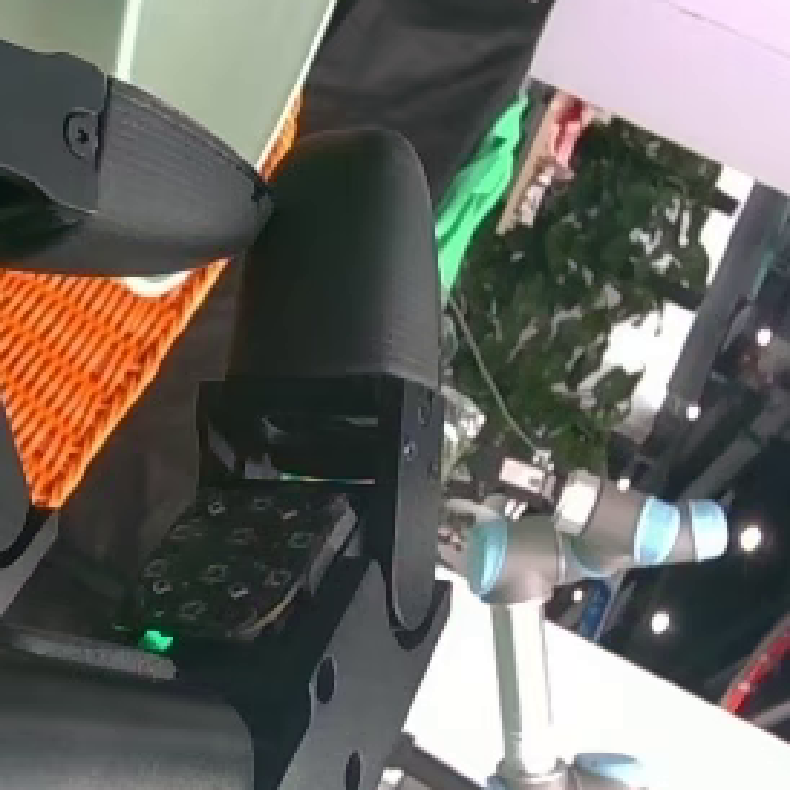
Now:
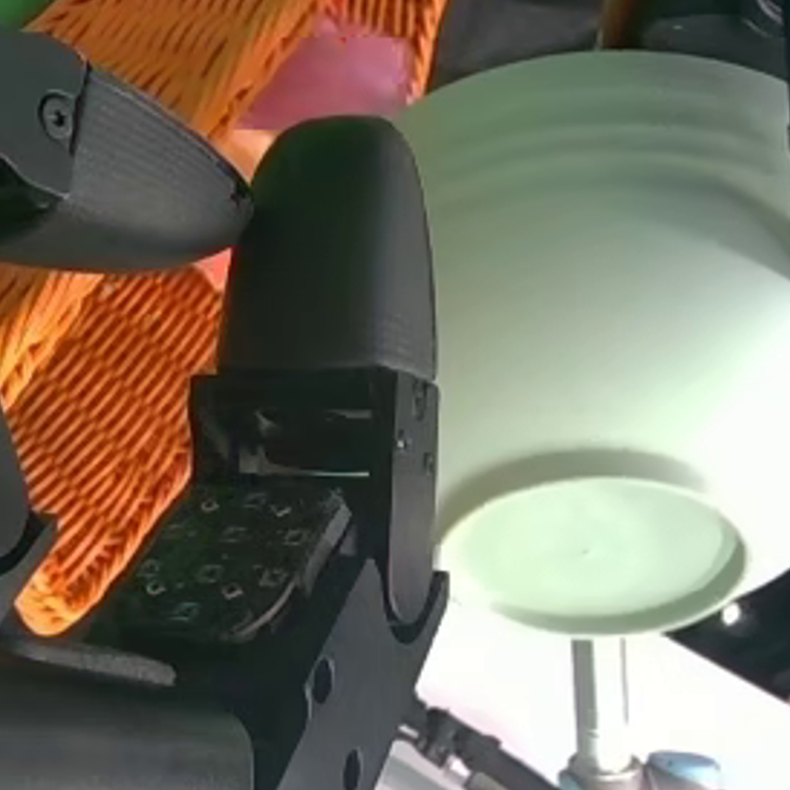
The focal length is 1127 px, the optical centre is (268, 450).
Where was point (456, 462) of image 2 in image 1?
hidden
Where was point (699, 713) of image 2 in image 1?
[624, 715]
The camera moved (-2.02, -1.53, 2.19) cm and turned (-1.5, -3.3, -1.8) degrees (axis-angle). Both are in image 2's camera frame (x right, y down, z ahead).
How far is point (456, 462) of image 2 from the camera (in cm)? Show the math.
Match in image 1: hidden, so can't triangulate
Depth ≈ 31.5 cm
